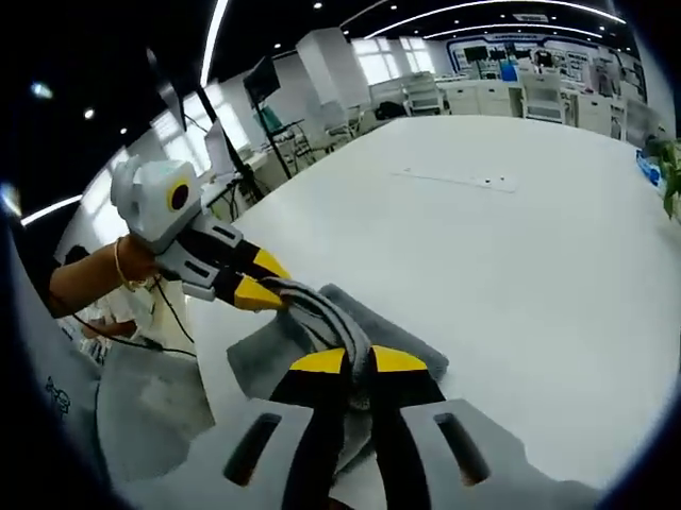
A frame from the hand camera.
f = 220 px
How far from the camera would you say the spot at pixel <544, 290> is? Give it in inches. 7.1 in
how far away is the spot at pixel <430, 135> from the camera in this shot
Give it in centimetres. 67.1 cm
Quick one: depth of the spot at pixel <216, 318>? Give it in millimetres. 357 mm
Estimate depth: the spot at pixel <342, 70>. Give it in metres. 3.451 m
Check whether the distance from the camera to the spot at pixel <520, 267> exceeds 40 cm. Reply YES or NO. NO
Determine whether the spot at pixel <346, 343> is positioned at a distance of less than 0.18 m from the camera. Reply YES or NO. YES
